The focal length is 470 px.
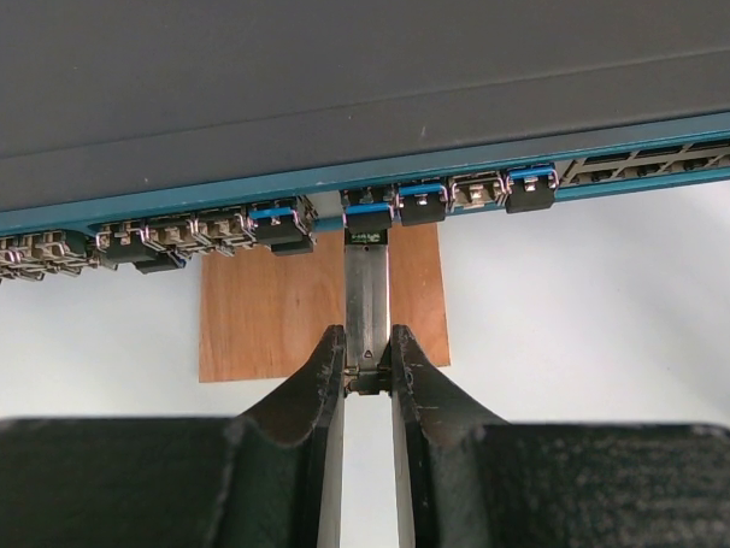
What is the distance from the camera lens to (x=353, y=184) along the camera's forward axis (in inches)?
4.73

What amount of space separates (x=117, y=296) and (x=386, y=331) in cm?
38.2

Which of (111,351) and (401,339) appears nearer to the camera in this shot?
(401,339)

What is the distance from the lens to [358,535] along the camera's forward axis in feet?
1.244

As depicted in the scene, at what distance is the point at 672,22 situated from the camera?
0.117m

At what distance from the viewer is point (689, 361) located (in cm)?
38.7

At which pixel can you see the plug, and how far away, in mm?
(366, 302), 143 mm

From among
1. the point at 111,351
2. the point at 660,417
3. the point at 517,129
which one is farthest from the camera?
the point at 111,351

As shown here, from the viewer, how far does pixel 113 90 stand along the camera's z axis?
130mm

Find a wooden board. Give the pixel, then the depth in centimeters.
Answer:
(270, 318), 41.6 centimeters

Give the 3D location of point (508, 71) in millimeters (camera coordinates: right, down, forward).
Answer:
(37, -51, 118)

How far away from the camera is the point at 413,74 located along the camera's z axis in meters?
0.121

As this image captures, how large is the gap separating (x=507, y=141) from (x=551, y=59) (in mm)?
25

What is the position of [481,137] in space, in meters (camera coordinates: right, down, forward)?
(0.029, -0.033, 0.115)

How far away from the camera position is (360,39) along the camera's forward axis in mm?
125

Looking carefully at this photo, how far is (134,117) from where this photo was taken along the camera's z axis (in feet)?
0.418

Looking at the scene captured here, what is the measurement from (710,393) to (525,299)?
0.168 meters

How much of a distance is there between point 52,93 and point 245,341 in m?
0.303

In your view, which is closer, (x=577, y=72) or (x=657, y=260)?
(x=577, y=72)
